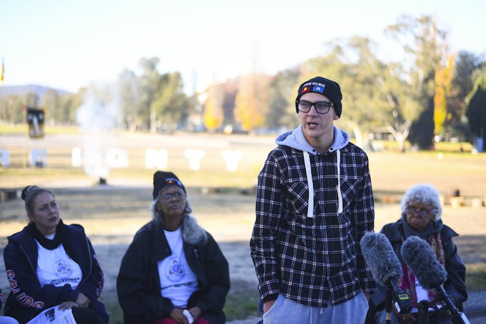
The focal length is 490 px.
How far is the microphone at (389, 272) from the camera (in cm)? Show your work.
Opposite edges: (367, 232), (408, 313)
Physical size across the line of sight ≈ 41.8 cm
Size in pixels = √((408 − 367)² + (313 − 232)²) = 91 px
Distance = focal length × physical size / size in pixels = 490 × 41.8 / 91 = 225.1 cm
